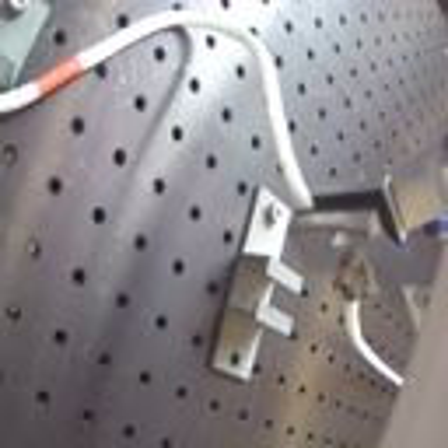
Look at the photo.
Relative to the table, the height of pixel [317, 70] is zero millimetres.
